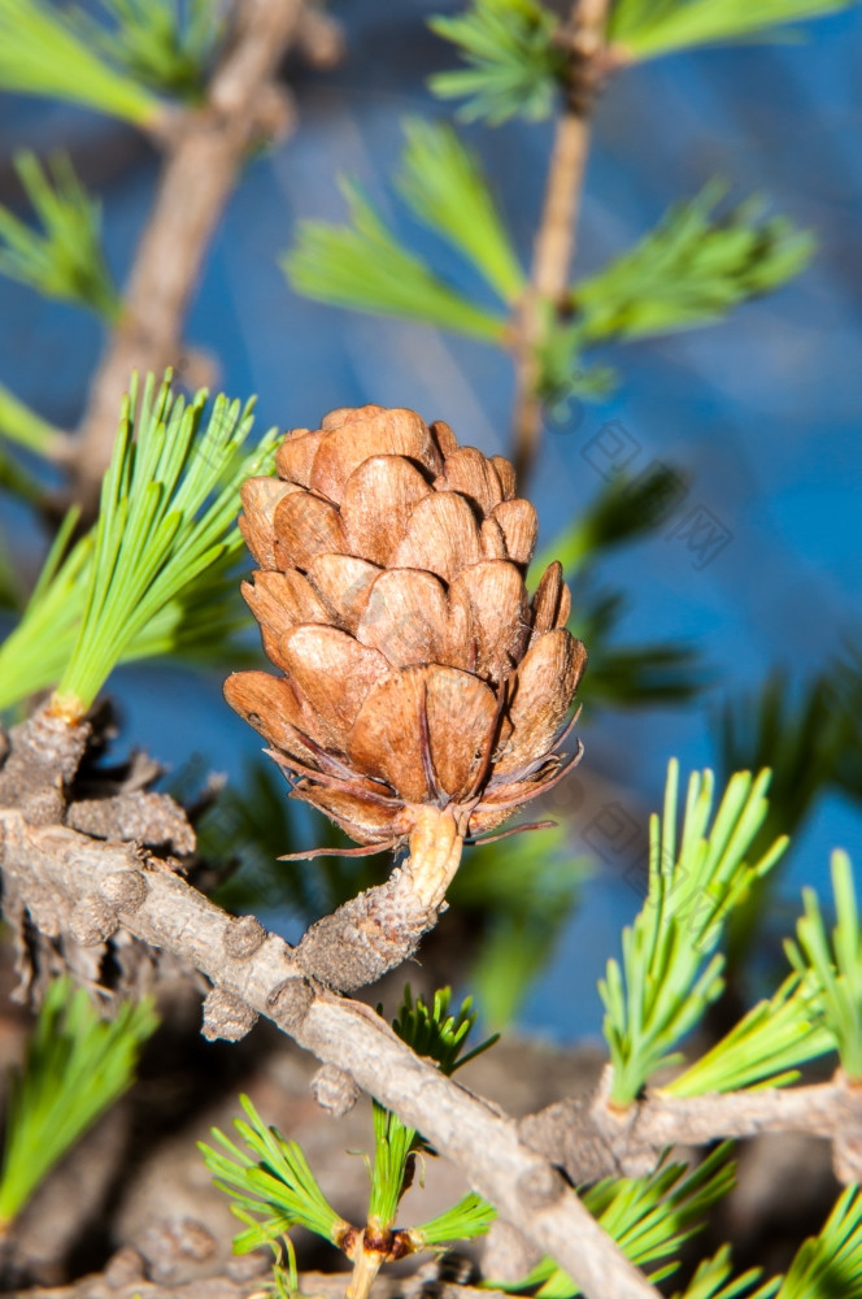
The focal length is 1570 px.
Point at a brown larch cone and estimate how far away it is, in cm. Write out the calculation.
Position in the image: (404, 635)
Endpoints: (353, 413), (439, 904)
Span in the image = sqrt((439 - 353)^2 + (904 - 413)^2) = 498 px
True span ≈ 3.1 cm
Distance from the camera = focal length * true span / span in the image = 1570 * 3.1 / 498 = 9.8 cm
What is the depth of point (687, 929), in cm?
9.9
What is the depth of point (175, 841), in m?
0.110
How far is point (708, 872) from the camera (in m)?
0.098
